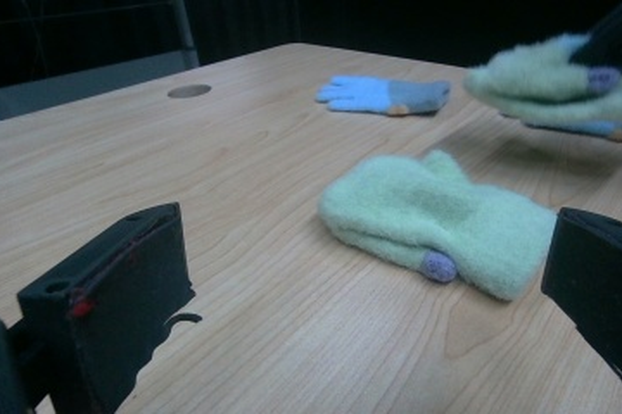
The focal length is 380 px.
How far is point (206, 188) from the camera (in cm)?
25.3
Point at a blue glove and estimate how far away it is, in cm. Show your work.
Pixel: (353, 94)
Edge pixels: (318, 91), (446, 100)
Apparent size = sqrt((446 - 318)**2 + (100 - 91)**2) = 128 px
Physical size ~ 12.8 cm
Depth = focal length * physical size / apparent size = 380 * 12.8 / 128 = 38.0 cm
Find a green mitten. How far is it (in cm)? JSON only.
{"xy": [405, 209], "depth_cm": 18.7}
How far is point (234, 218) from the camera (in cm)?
22.3
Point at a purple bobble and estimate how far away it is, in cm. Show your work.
Pixel: (437, 269)
Edge pixels: (424, 260), (455, 276)
Apparent size = sqrt((455 - 424)**2 + (276 - 260)**2) = 35 px
Physical size ~ 1.5 cm
Depth = focal length * physical size / apparent size = 380 * 1.5 / 35 = 16.3 cm
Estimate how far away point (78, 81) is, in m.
1.43
